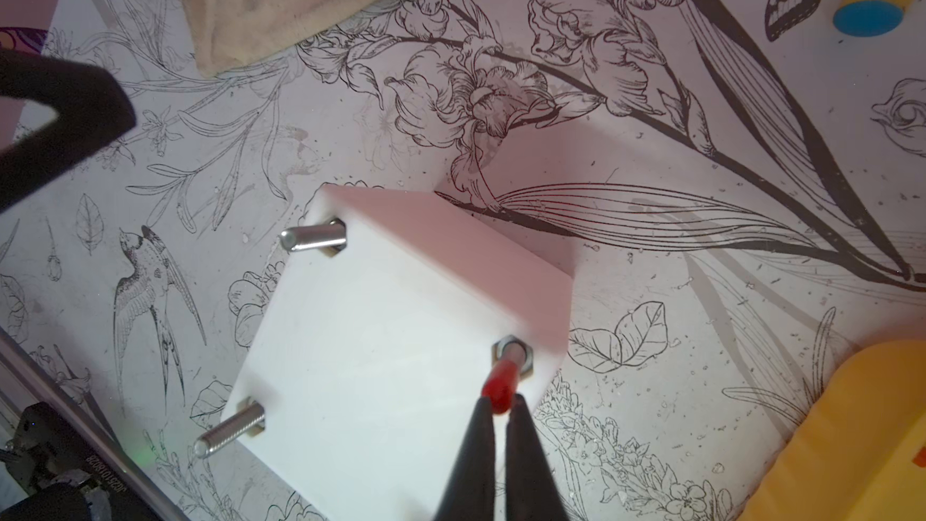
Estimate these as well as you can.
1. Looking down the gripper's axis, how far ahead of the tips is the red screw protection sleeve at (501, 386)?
Roughly 0.2 in.
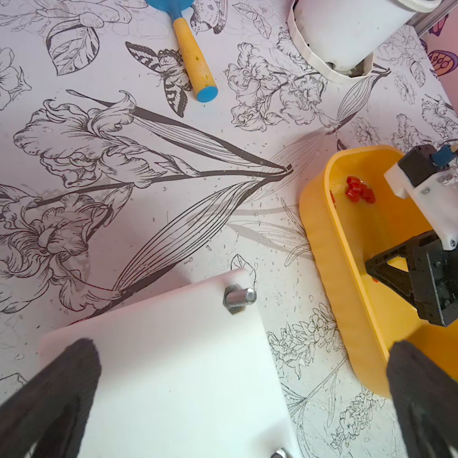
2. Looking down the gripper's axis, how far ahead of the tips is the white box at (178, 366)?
Roughly 1.3 in.
